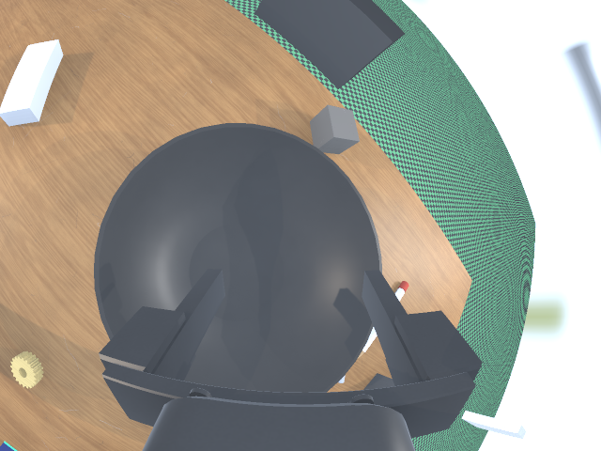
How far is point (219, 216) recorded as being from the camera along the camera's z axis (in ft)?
0.648

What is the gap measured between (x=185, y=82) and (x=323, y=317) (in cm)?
24.8

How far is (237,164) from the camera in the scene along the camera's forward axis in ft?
0.608

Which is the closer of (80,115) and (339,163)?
(80,115)

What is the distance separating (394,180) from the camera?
310 millimetres

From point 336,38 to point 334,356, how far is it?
164.0cm

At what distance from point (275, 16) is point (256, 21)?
0.141 m

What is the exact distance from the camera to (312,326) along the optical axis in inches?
7.98

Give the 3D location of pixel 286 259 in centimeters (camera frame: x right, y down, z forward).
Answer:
(-1.2, 2.9, 22.0)

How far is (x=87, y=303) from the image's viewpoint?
0.466 feet

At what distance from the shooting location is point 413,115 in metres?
1.959

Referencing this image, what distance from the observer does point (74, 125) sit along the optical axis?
149 millimetres

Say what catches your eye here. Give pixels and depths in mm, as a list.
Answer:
- block (334, 130): 227 mm
- bowl (262, 245): 212 mm

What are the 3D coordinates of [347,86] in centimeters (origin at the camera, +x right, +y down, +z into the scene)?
(33.3, -97.4, 161.8)

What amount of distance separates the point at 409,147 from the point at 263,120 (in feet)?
6.203

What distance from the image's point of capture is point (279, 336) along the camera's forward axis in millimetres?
198

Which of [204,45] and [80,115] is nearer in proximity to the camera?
[80,115]

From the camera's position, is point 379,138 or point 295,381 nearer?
point 295,381
